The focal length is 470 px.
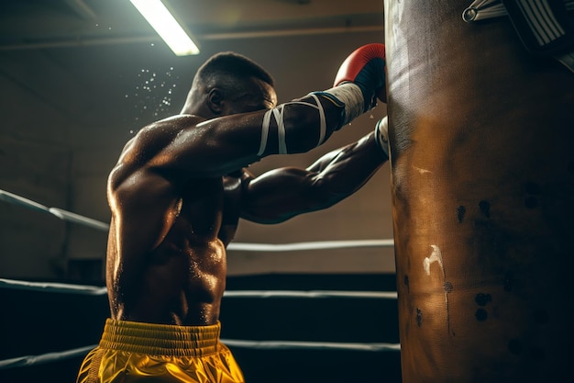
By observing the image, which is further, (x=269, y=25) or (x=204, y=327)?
(x=269, y=25)

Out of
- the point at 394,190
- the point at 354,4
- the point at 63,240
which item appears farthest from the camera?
the point at 63,240

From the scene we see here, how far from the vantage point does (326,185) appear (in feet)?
6.04

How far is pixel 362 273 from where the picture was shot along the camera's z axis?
165 inches

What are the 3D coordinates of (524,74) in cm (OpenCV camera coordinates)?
(35, -17, 69)

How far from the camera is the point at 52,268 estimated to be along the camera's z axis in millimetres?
4570

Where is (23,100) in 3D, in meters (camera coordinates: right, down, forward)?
(-2.64, -0.91, 4.71)

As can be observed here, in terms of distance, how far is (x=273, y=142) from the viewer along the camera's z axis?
126 centimetres

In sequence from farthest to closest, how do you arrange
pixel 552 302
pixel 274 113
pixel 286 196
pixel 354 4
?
1. pixel 354 4
2. pixel 286 196
3. pixel 274 113
4. pixel 552 302

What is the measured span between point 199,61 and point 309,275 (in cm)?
228

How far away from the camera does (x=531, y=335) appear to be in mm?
654

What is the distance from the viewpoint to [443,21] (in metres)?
0.78

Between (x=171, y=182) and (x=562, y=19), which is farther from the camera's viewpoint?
(x=171, y=182)

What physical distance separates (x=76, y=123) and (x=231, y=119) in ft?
13.7

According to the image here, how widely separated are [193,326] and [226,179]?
697 mm

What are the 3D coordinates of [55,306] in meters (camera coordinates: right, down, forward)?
(-1.71, 0.85, 3.47)

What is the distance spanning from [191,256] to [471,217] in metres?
0.97

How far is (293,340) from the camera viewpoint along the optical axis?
3539 mm

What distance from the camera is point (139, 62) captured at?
4.58m

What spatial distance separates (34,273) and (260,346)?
2.95 metres

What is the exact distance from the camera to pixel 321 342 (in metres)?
3.53

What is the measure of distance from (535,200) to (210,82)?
51.6 inches

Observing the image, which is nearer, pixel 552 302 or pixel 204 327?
pixel 552 302
